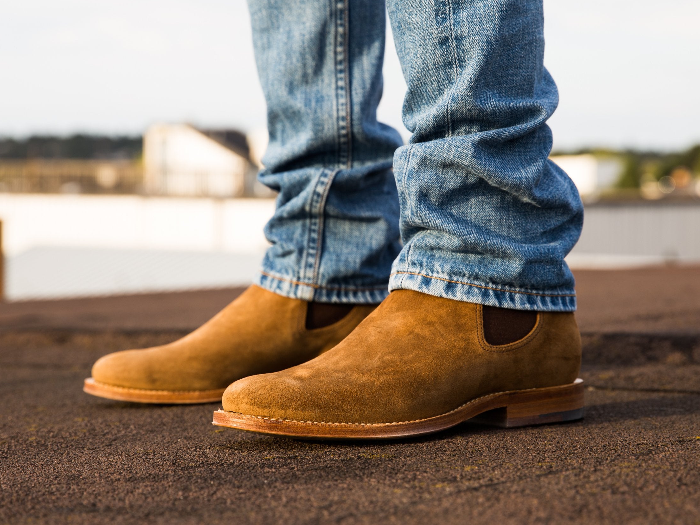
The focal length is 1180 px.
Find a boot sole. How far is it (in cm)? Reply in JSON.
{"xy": [472, 410], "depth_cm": 94.5}
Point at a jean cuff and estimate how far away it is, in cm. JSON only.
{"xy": [483, 293], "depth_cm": 94.9}
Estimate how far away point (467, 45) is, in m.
0.95
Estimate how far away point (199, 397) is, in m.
1.09
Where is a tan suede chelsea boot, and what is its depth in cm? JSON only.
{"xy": [417, 378], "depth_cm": 92.3}
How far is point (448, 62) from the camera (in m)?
0.95
